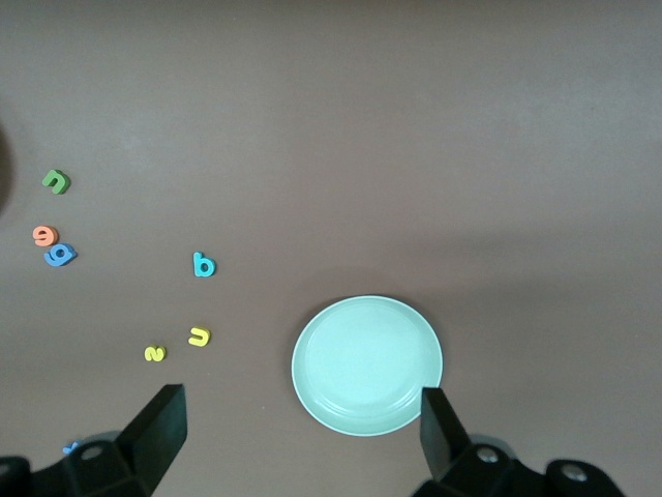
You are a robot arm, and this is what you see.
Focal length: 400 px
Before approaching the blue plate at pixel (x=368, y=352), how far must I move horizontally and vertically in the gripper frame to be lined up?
Right: 6.2 cm; down: 12.3 cm.
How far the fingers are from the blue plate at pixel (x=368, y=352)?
39.3 cm.
